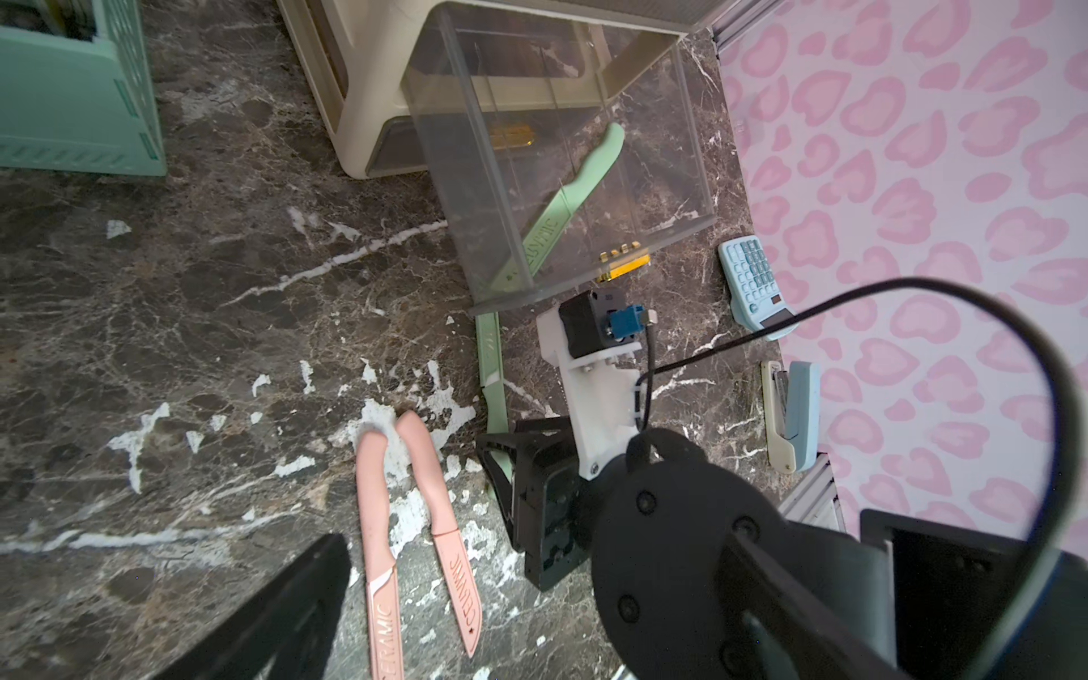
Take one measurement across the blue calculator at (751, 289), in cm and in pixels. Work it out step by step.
Real size: about 12.7 cm
Edges: (729, 241), (768, 325)
Apparent size = sqrt((768 - 729)^2 + (325 - 241)^2) = 93 px
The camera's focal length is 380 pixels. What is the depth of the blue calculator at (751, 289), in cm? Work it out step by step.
Distance = focal length * real size / apparent size = 380 * 12.7 / 93 = 51.9 cm
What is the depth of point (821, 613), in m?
0.067
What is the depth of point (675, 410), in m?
0.448
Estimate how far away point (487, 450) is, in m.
0.266
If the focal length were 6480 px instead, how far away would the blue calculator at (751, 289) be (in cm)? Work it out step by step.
Distance = focal length * real size / apparent size = 6480 * 12.7 / 93 = 884.9 cm
